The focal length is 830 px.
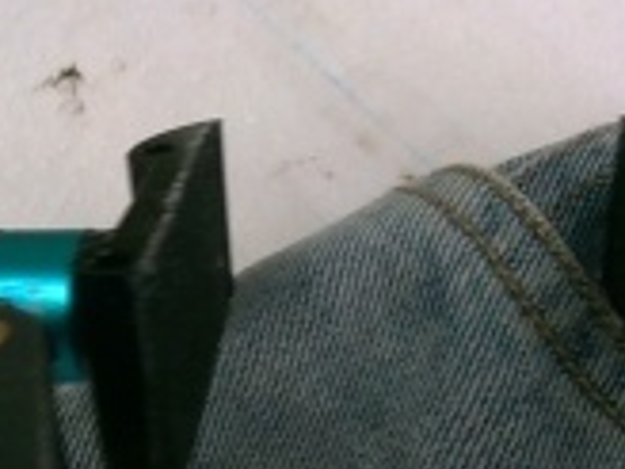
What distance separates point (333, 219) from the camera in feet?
0.49

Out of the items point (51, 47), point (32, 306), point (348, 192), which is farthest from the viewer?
point (51, 47)

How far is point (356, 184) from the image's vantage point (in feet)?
0.50

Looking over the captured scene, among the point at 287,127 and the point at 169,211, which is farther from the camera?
the point at 287,127

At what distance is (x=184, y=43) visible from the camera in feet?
0.57

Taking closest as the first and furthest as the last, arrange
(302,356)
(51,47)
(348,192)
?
1. (302,356)
2. (348,192)
3. (51,47)

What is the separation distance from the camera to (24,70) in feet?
0.57

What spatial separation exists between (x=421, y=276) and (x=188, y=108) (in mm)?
78

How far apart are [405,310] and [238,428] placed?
26mm

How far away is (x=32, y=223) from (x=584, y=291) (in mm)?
101

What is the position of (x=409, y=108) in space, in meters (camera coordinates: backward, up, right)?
(-0.160, 0.024, 0.019)

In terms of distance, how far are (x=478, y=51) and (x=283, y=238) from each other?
5.6 centimetres

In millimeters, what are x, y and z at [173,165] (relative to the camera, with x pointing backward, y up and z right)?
(-96, 8, -16)

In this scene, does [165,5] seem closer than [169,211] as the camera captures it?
No

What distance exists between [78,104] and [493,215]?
0.10 metres

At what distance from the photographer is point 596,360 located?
0.10 meters

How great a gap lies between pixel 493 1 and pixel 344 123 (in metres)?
0.04

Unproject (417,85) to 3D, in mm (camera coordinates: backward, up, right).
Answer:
(-163, 29, 21)

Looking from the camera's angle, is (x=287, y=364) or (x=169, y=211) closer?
(x=169, y=211)

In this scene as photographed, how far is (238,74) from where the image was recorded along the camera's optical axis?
0.553ft

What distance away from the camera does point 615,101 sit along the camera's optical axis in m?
0.16

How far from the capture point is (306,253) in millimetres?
114

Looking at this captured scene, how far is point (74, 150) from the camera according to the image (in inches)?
6.43
